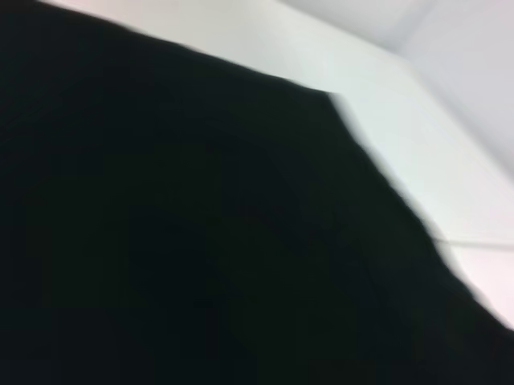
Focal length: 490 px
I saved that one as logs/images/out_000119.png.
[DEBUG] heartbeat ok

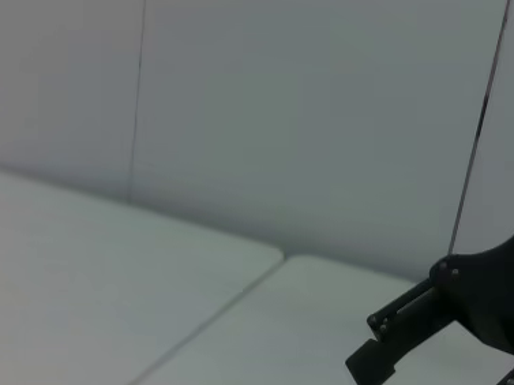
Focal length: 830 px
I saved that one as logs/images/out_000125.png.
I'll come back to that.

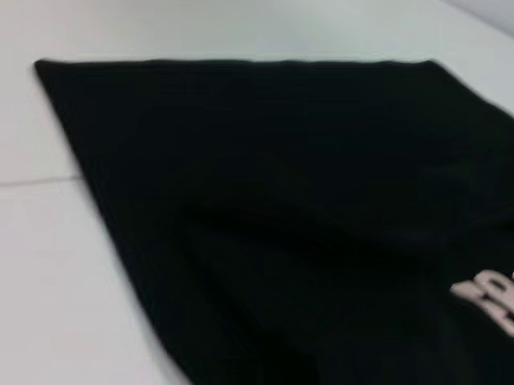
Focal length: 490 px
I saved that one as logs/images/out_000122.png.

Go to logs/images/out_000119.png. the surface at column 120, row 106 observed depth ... 39 centimetres
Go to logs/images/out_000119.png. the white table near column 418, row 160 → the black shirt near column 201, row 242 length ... 42 centimetres
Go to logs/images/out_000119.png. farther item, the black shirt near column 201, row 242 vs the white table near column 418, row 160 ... the white table
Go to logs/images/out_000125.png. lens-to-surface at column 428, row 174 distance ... 84 centimetres
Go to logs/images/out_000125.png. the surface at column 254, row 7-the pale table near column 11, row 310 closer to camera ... the pale table near column 11, row 310
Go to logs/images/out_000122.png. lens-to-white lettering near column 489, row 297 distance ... 33 centimetres
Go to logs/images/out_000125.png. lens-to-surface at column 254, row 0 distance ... 85 centimetres
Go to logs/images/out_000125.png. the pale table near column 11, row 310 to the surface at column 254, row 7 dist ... 39 centimetres
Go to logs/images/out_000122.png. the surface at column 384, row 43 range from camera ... 70 centimetres
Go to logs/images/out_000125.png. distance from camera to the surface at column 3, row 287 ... 70 centimetres
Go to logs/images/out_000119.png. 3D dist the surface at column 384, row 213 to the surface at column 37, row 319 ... 35 centimetres
